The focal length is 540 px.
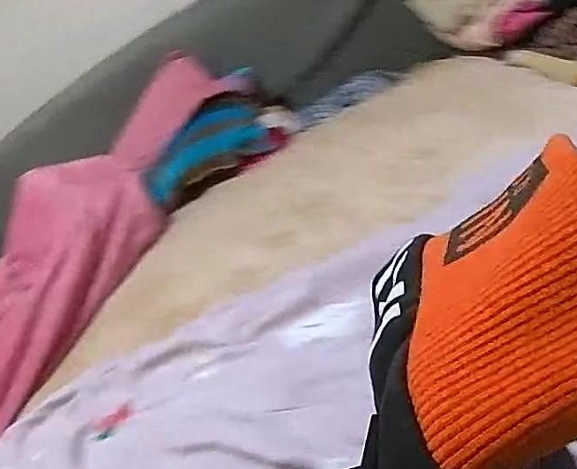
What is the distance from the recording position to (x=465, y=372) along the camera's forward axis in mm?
71

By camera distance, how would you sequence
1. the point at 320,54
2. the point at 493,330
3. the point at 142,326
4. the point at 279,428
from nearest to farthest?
the point at 493,330 < the point at 279,428 < the point at 142,326 < the point at 320,54

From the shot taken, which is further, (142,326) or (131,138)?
(131,138)

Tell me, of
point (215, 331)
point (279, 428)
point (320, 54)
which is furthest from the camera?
point (320, 54)

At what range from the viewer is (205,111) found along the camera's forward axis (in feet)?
5.478

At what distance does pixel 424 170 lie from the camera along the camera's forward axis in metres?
0.822

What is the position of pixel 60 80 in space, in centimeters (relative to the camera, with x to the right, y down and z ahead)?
(-102.9, -67.8, 215.8)

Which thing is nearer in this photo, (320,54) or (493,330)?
(493,330)

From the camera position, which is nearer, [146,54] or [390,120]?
[390,120]

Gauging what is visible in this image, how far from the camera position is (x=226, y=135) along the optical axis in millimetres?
1640

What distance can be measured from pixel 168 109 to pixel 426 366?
178.0cm

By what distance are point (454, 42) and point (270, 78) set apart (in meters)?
0.663

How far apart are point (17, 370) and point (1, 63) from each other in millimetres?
1765

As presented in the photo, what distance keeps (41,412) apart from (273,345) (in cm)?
43.8

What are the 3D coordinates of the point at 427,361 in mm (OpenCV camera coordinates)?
(21, 19, 77)

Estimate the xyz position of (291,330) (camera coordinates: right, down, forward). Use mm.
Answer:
(2, 95, 538)

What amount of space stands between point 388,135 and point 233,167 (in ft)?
2.161

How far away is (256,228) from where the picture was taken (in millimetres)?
1029

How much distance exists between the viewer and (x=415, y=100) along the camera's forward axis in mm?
1310

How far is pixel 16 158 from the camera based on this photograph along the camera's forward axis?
209.1 cm

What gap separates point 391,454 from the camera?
0.255 feet

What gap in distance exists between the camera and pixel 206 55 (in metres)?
1.944

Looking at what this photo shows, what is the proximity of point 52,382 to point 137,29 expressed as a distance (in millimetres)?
1599
